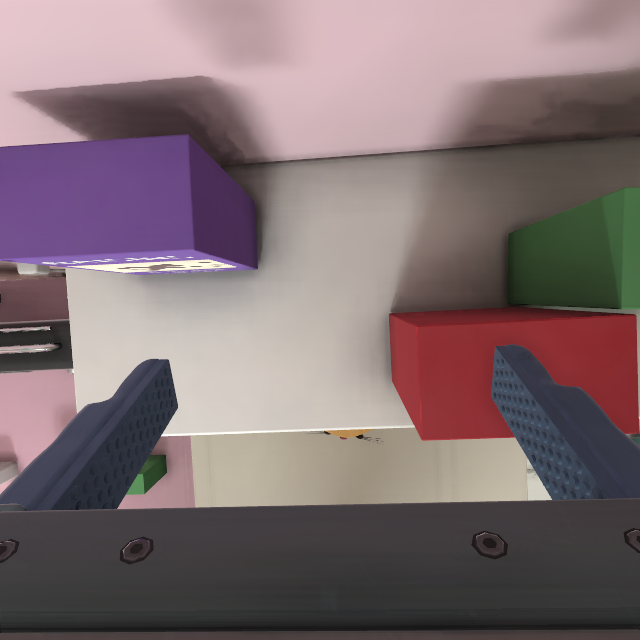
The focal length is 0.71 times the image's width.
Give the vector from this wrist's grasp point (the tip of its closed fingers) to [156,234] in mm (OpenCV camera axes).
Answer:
(-75, -57, 39)

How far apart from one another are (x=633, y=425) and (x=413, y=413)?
0.090m

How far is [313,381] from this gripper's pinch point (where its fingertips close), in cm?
18.2

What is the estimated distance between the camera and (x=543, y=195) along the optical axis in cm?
32.5

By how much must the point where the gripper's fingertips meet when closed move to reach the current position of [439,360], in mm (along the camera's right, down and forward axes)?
(47, -3, 34)

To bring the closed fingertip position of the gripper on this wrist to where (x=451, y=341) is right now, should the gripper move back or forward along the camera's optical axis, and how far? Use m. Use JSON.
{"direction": "forward", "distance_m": 0.034}

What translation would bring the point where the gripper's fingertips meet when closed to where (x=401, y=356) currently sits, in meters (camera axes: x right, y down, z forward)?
(0.042, 0.001, 0.100)

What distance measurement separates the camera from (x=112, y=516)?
74mm

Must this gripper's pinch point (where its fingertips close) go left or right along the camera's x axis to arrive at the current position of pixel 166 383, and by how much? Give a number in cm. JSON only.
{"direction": "left", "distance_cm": 5.6}

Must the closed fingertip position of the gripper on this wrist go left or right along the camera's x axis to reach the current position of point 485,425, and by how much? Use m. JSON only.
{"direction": "right", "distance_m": 0.067}

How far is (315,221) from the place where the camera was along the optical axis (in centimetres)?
33.6

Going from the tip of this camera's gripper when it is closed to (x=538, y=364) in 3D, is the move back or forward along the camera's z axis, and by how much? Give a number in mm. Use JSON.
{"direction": "back", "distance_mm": 22}

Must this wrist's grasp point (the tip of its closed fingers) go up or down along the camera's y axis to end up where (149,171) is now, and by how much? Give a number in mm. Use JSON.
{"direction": "up", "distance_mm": 84}

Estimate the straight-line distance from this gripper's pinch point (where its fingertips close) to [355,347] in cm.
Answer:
17.8

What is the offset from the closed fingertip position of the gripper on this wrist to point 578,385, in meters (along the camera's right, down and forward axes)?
(0.104, 0.007, 0.031)

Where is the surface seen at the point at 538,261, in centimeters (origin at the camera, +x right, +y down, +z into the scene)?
(12.9, -3.5, 27.5)

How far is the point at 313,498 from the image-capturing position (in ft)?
2.112

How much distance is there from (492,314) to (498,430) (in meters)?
0.072

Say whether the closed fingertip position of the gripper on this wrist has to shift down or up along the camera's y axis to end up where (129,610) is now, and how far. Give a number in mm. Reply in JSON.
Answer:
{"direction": "down", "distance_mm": 17}

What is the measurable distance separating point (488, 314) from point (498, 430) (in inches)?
2.88
